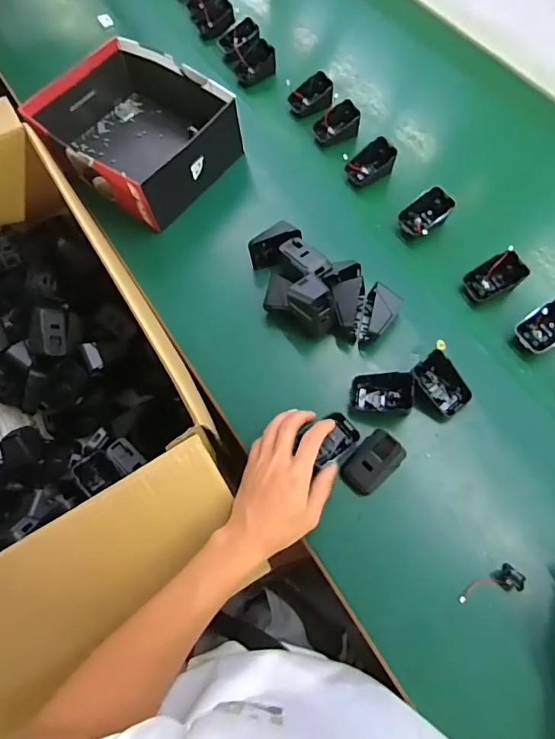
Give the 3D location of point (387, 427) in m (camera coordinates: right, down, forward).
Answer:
(0.123, 0.065, 0.513)

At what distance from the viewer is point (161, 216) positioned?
2.039 feet

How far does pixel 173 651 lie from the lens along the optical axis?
1.277 feet

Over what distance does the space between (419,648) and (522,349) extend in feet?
1.128

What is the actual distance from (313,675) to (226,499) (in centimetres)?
19.2

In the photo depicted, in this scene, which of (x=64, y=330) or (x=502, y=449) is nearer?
(x=502, y=449)

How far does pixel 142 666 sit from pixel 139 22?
104.4 cm

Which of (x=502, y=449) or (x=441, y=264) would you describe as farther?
(x=441, y=264)

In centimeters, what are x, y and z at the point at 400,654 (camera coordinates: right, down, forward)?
(11.5, 26.6, 43.0)

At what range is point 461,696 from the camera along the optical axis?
408 millimetres

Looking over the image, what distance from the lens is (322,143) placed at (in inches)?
27.04

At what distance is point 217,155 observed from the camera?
0.639 metres

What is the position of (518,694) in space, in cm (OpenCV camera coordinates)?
(20.9, 28.2, 39.9)

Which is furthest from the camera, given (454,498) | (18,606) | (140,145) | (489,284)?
(140,145)

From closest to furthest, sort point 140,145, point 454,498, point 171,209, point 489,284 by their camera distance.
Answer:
point 454,498, point 489,284, point 171,209, point 140,145

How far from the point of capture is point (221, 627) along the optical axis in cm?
53.0

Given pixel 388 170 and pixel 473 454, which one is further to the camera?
pixel 388 170

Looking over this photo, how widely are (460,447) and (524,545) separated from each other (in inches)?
4.32

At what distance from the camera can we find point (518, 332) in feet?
1.771

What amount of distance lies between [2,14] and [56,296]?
687 millimetres

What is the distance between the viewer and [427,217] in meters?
0.619

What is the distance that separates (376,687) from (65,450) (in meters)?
0.495

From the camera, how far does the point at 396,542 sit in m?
0.471
